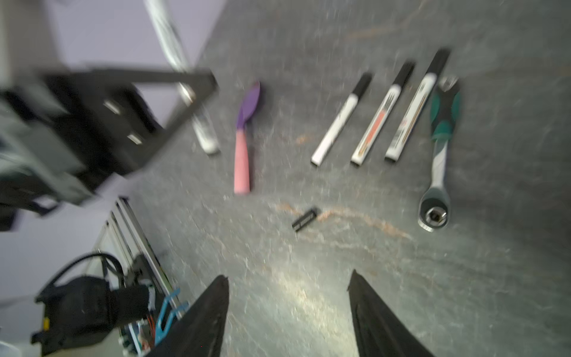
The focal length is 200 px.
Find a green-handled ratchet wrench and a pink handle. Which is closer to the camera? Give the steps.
Green-handled ratchet wrench: at (445, 110), depth ≈ 21.1 cm
Pink handle: at (241, 159), depth ≈ 33.4 cm
Depths: 21.1 < 33.4
Answer: green-handled ratchet wrench
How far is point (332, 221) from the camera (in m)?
0.256
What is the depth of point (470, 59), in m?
0.222
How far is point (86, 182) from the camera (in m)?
0.128
